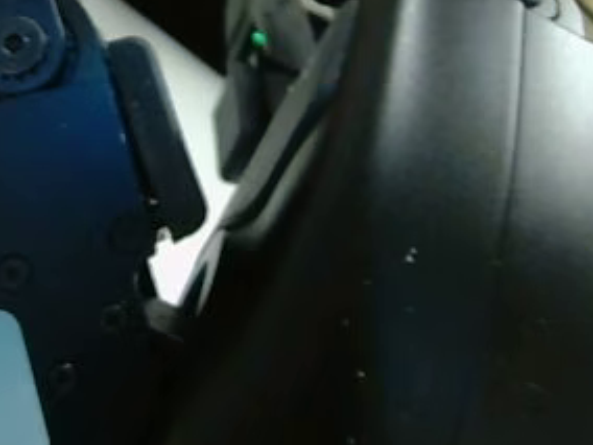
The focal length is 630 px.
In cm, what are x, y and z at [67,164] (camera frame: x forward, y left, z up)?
(6.7, 2.5, 0.6)

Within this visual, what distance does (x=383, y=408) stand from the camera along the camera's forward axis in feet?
0.186

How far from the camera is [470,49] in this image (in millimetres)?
72

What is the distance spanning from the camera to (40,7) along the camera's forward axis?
0.064 metres

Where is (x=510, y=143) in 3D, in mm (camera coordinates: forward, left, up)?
(68, -22, 8)

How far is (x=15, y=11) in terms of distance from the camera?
0.063 metres

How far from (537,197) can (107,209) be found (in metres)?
0.044

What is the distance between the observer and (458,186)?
0.064 m

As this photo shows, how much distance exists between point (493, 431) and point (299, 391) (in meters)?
0.016

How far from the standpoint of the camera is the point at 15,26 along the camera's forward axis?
0.208ft

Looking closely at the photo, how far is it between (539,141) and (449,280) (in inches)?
0.79

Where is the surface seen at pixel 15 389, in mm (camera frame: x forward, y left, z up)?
(222, 98, -59)

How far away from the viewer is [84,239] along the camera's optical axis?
0.068 meters

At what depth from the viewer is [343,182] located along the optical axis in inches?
2.44

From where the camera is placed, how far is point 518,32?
7.6 centimetres
